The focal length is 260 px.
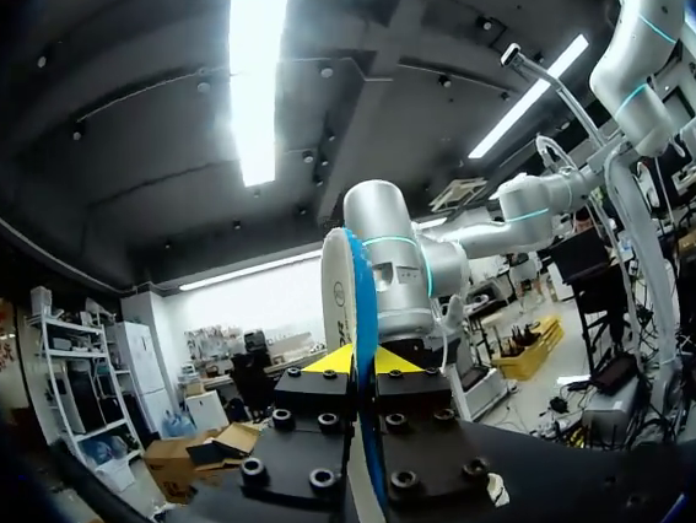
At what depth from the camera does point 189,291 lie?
4.412 m

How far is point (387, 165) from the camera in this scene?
14.217ft

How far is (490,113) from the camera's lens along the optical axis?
11.356ft

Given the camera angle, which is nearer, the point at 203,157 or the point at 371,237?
the point at 371,237

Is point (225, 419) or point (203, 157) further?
point (225, 419)

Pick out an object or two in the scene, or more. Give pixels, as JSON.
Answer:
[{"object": "insole", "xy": [356, 308]}]

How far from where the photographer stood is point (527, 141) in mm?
3863

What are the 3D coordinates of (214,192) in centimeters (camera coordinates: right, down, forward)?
(-198.4, -99.7, 336.7)

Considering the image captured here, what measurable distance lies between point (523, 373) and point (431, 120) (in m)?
3.611

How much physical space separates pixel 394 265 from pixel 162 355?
15.827 ft

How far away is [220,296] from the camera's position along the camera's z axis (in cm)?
455.7

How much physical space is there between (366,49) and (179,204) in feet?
10.659

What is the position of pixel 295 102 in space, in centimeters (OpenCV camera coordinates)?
(-61.3, -175.1, 244.9)

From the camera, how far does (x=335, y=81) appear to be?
2329 millimetres

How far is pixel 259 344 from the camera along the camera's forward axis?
13.854 feet

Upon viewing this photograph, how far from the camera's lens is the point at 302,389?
82 mm

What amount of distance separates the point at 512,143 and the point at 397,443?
554.1 centimetres

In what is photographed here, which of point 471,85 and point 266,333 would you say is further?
point 266,333
